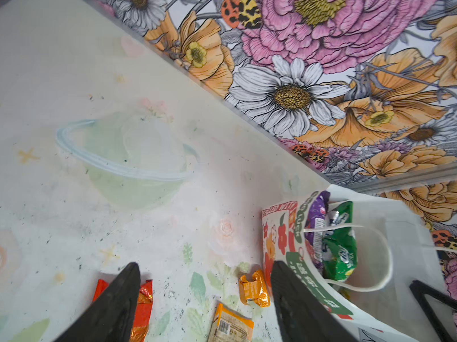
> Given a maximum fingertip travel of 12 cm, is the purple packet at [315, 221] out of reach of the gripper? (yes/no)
Yes
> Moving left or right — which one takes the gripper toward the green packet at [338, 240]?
Right
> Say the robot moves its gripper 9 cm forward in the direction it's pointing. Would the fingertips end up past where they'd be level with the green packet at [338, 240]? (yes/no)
No
